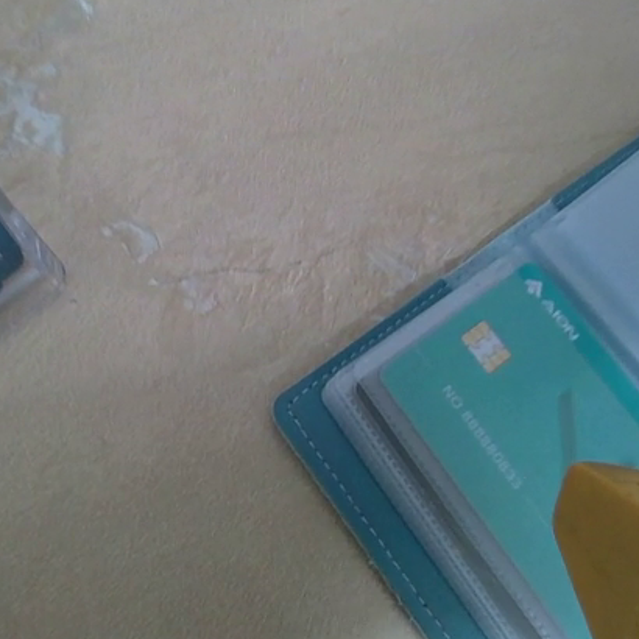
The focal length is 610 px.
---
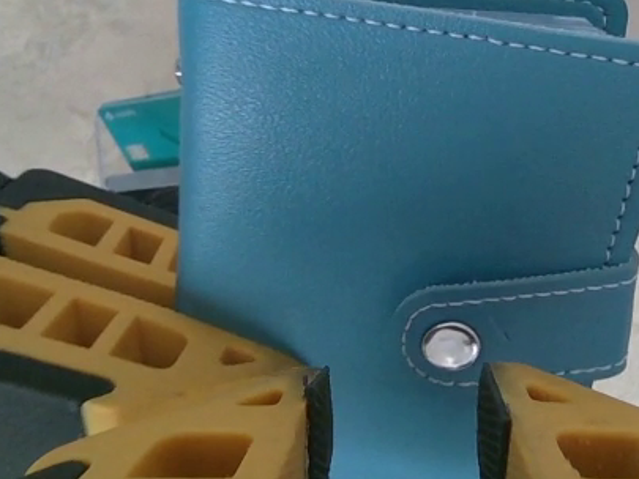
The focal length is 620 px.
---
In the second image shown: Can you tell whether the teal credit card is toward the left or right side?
left

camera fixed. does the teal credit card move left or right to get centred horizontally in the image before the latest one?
left

